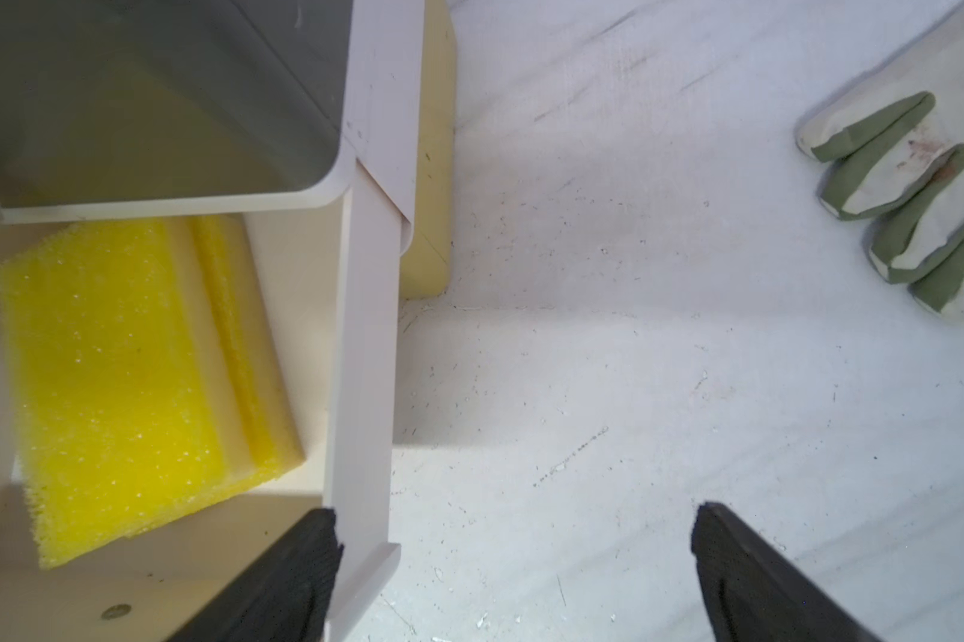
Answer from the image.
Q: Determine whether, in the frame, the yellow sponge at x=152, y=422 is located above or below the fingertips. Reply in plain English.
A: In the frame, the yellow sponge at x=152, y=422 is above the fingertips.
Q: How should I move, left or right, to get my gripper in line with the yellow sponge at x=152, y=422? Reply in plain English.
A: Compared with the jaws, the yellow sponge at x=152, y=422 is off to the left.
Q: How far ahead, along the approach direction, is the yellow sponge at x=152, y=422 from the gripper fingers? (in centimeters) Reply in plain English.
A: The remaining forward travel before the fingers are even with the yellow sponge at x=152, y=422 is 4.8 centimetres.
